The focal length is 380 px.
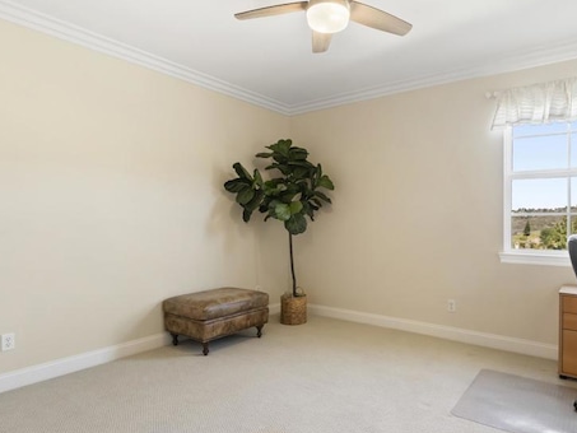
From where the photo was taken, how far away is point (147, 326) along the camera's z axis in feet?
12.1

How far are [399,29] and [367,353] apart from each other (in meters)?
2.66

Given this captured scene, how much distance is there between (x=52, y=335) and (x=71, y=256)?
2.02 feet

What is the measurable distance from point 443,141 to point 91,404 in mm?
3668

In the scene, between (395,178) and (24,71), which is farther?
(395,178)

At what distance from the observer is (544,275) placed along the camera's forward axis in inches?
121

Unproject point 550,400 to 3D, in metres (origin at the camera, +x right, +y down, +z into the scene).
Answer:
(1.76, 1.23, 2.32)

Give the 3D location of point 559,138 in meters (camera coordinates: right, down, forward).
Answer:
(2.41, -0.70, 3.08)

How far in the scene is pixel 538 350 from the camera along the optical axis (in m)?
3.08

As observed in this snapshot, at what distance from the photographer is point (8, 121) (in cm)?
296

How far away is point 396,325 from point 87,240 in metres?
3.12

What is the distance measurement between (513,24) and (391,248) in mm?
2378

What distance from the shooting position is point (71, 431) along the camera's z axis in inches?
90.7

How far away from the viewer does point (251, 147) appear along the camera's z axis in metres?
4.66

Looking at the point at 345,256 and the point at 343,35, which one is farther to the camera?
the point at 345,256

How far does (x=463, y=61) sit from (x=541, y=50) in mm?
654

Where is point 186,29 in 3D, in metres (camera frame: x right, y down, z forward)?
(-0.79, -1.49, 3.13)

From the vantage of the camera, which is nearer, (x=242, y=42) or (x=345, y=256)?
(x=242, y=42)

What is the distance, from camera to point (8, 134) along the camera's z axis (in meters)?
2.96

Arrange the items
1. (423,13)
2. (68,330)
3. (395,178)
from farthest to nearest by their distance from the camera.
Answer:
1. (395,178)
2. (68,330)
3. (423,13)

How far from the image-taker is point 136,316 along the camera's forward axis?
362 cm

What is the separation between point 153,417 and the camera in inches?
95.2

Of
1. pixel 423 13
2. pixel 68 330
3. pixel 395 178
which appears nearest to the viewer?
pixel 423 13
